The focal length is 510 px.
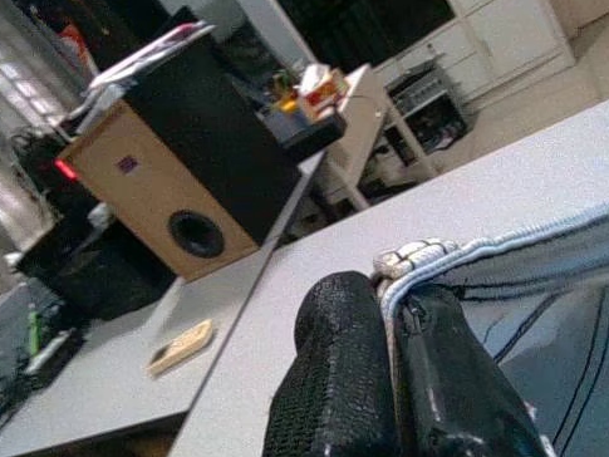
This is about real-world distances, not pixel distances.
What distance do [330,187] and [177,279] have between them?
1.282ft

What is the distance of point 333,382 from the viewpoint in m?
0.06

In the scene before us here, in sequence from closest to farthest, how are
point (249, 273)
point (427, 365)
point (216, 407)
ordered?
1. point (427, 365)
2. point (216, 407)
3. point (249, 273)

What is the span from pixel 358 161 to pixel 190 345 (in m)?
0.64

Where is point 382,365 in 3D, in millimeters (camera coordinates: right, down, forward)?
(10, 18, 67)

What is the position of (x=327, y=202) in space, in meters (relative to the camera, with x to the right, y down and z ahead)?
(0.052, -0.057, 1.167)

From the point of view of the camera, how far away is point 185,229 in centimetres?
94.5

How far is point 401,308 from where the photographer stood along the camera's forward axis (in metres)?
0.08

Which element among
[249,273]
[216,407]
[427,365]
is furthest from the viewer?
[249,273]

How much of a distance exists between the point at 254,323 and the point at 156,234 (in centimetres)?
33.5

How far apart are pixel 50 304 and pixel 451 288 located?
4.405 feet

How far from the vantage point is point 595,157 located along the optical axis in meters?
0.52

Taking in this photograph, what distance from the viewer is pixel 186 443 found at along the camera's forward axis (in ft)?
1.97

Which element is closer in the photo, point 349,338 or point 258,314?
point 349,338

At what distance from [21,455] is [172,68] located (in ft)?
2.35

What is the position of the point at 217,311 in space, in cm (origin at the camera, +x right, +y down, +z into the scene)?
(-14.1, 13.8, 83.7)

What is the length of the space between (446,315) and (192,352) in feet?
2.42

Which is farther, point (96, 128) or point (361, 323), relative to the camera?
point (96, 128)

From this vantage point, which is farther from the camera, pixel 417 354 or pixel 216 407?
pixel 216 407

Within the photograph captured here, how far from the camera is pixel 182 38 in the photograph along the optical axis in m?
1.00

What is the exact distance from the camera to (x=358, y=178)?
1.20 metres

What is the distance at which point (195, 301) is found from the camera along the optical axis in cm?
92.6

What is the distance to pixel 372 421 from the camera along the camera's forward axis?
2.32 inches
